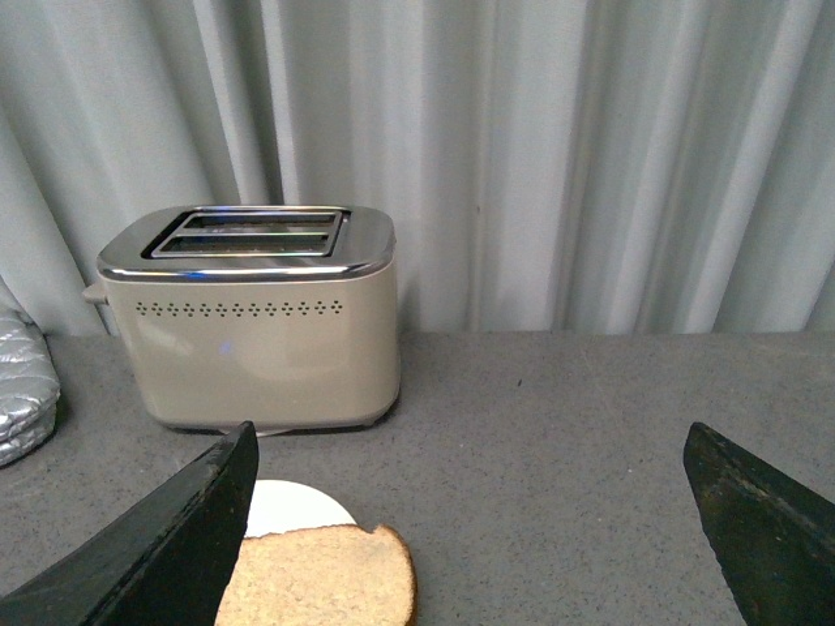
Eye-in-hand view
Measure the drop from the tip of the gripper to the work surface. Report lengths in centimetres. ~28.6 centimetres
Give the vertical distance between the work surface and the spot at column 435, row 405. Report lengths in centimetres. ~0.0 centimetres
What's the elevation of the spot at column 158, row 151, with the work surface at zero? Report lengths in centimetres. ~23.8 centimetres
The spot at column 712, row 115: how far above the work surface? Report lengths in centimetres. ~26.3 centimetres
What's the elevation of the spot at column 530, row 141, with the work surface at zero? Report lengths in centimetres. ~23.9 centimetres
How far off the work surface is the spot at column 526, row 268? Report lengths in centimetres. ~8.3 centimetres
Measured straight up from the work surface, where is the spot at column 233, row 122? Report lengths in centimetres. ~26.4 centimetres
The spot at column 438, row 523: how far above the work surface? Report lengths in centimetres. ~0.0 centimetres
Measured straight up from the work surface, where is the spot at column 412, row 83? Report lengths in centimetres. ~30.1 centimetres
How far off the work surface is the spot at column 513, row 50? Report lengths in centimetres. ~32.9 centimetres
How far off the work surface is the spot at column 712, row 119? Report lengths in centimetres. ~25.9 centimetres
